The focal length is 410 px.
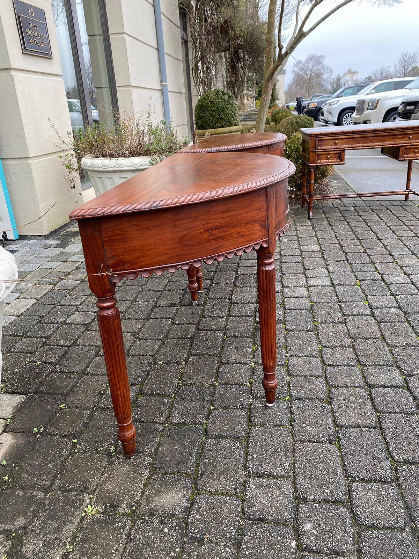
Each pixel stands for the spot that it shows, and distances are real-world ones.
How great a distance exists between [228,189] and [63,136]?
4127mm

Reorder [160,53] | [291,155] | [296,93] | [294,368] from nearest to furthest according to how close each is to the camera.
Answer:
[294,368] < [291,155] < [160,53] < [296,93]

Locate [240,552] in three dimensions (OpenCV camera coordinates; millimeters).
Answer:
(99, 864, 1302)

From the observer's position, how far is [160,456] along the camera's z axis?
1.70m

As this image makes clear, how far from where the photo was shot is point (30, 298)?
3.23m

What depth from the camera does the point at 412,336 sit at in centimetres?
244

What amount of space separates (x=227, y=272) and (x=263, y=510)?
2.32 m

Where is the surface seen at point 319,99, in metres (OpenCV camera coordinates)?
(7.04, -11.52, 26.36)

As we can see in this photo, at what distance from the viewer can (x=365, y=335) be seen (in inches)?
98.2

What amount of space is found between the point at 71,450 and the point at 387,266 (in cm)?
284

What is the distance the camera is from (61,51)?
5254mm

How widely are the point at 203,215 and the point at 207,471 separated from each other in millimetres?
990

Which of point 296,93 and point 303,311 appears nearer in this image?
point 303,311

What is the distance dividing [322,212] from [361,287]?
2.40 m

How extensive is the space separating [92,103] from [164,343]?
4.70 m

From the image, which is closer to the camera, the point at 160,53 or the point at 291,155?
the point at 291,155

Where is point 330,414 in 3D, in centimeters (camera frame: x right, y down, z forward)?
(55, 62, 188)

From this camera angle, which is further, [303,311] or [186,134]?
[186,134]

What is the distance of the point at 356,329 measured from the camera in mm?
2570

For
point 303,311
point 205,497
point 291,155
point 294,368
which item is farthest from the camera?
point 291,155

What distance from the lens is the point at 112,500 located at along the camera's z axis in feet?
4.93

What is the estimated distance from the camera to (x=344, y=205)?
5551mm

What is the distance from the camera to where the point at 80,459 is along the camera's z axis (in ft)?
5.61
